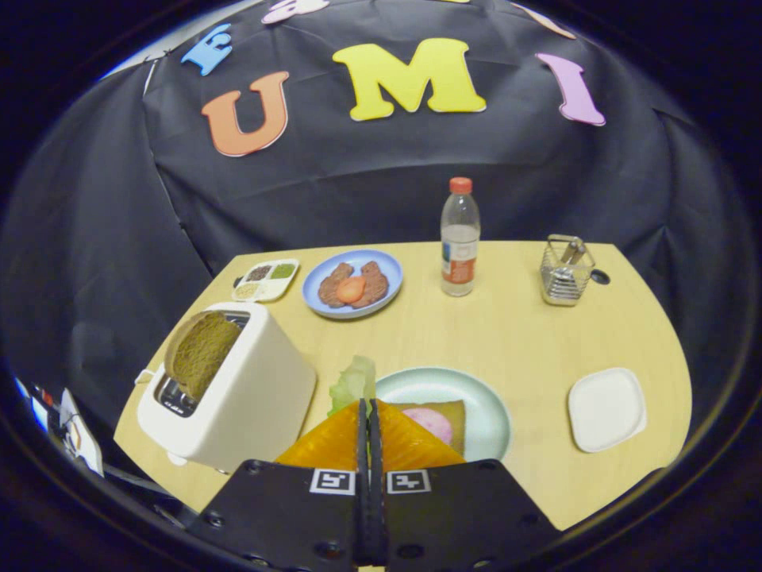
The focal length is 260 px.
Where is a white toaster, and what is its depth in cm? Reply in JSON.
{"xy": [225, 430], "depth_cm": 16.6}
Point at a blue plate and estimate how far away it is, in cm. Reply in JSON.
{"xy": [355, 257], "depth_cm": 58.3}
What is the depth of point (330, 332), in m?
0.435
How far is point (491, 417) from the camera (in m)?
0.247
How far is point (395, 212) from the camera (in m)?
0.698
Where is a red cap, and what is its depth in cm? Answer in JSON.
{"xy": [458, 183], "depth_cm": 32.1}
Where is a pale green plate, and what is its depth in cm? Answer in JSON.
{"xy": [419, 384], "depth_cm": 30.9}
